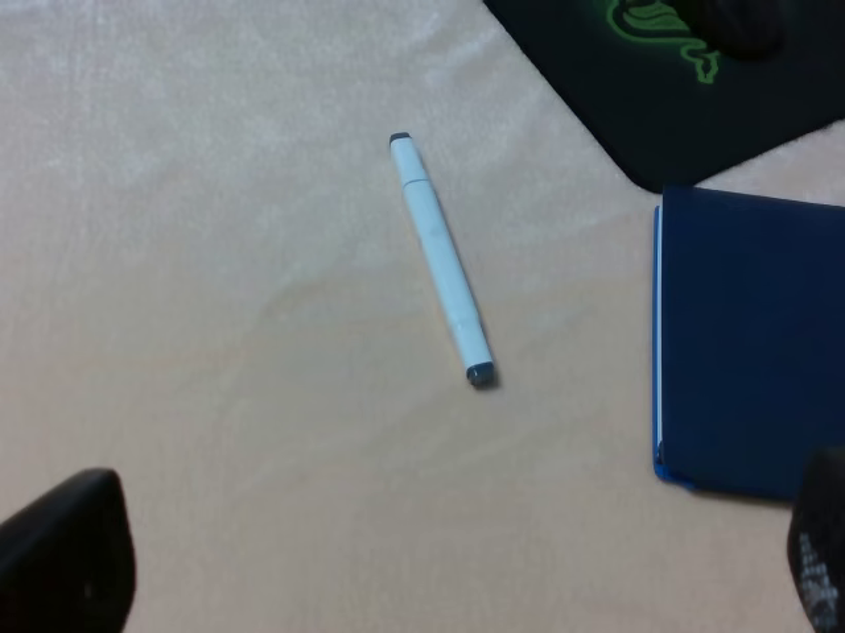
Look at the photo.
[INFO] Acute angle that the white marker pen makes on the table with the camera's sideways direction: 74 degrees
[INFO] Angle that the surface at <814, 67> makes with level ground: 0 degrees
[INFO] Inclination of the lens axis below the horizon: 60 degrees
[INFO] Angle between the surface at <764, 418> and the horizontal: 3 degrees
